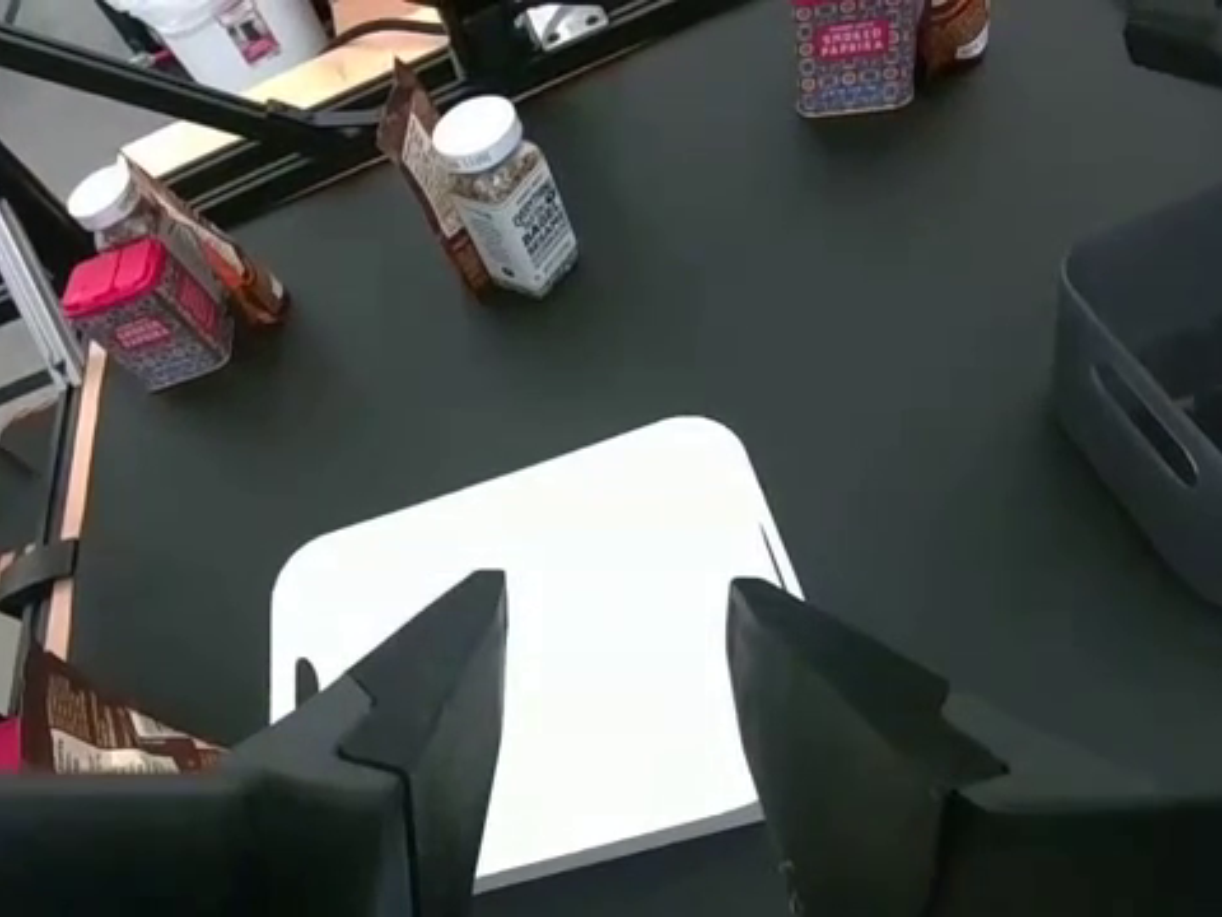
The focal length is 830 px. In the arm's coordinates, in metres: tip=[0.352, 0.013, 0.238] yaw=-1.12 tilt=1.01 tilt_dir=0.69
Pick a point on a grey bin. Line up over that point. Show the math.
Grey bin: pixel (1207, 294)
Going straight down, the gripper lands at: (814, 874)
Error right in the image: about 0.201 m
Error up in the image: about 0.208 m
Image right, in the arm's axes = (cos(yaw), sin(yaw)) = (cos(-1.12), sin(-1.12)) = (0.436, -0.900)
Image up, in the arm's axes = (-sin(yaw), cos(yaw)) = (0.900, 0.436)
Move = error right * image right + error up * image up = 0.201 * (0.436, -0.900) + 0.208 * (0.900, 0.436) = (0.275, -0.090) m
New position = tip + move = (0.352, 0.013) + (0.275, -0.090) = (0.627, -0.077) m
Length of the move = sqrt(0.275^2 + (-0.090)^2) = 0.289 m
Lined up to begin with (within 0.02 m)? 0.289 >= 0.02, so no
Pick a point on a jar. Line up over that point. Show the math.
Jar: pixel (505, 192)
Going straight down, the gripper lands at: (814, 874)
Error right in the image: about -0.091 m
Error up in the image: about 0.311 m
Image right, in the arm's axes = (cos(yaw), sin(yaw)) = (cos(-1.12), sin(-1.12)) = (0.436, -0.900)
Image up, in the arm's axes = (-sin(yaw), cos(yaw)) = (0.900, 0.436)
Move = error right * image right + error up * image up = -0.091 * (0.436, -0.900) + 0.311 * (0.900, 0.436) = (0.240, 0.217) m
New position = tip + move = (0.352, 0.013) + (0.240, 0.217) = (0.592, 0.230) m
Length of the move = sqrt(0.240^2 + 0.217^2) = 0.324 m
Lined up to begin with (within 0.02 m)? 0.324 >= 0.02, so no
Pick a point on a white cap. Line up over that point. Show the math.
White cap: pixel (477, 131)
Going straight down, the gripper lands at: (814, 874)
Error right in the image: about -0.095 m
Error up in the image: about 0.327 m
Image right, in the arm's axes = (cos(yaw), sin(yaw)) = (cos(-1.12), sin(-1.12)) = (0.436, -0.900)
Image up, in the arm's axes = (-sin(yaw), cos(yaw)) = (0.900, 0.436)
Move = error right * image right + error up * image up = -0.095 * (0.436, -0.900) + 0.327 * (0.900, 0.436) = (0.253, 0.228) m
New position = tip + move = (0.352, 0.013) + (0.253, 0.228) = (0.605, 0.241) m
Length of the move = sqrt(0.253^2 + 0.228^2) = 0.341 m
Lined up to begin with (within 0.02 m)? 0.341 >= 0.02, so no
